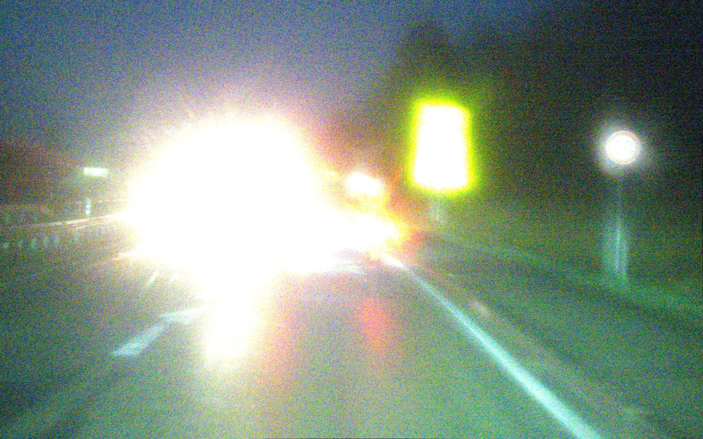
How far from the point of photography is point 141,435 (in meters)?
7.83

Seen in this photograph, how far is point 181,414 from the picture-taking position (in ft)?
28.5

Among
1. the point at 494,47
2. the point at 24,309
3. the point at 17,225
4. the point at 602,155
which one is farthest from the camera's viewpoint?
the point at 494,47

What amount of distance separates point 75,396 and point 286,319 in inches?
383

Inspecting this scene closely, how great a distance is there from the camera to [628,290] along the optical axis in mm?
22223

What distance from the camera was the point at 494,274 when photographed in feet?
184

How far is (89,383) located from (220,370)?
1144mm

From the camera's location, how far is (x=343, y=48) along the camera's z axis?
56.1m

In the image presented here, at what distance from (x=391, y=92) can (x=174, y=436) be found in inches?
1929

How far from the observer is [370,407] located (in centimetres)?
884

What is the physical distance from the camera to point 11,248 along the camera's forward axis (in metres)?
25.5

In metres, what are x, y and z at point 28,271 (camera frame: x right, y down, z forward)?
(-5.78, 1.01, 22.60)

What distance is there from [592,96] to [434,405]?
14209mm

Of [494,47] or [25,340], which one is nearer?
[25,340]

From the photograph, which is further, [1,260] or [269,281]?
[1,260]

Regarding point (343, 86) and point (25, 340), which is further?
point (343, 86)

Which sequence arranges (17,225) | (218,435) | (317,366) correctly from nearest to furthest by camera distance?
(218,435), (317,366), (17,225)

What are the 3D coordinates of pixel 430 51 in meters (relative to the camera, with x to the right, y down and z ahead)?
(3.61, -7.27, 56.12)

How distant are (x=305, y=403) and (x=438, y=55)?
4801cm

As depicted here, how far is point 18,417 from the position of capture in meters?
8.46

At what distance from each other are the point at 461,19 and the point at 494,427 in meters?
48.8

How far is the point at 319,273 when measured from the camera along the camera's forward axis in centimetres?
1921

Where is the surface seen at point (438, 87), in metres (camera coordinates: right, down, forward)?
(4.01, -5.69, 56.24)
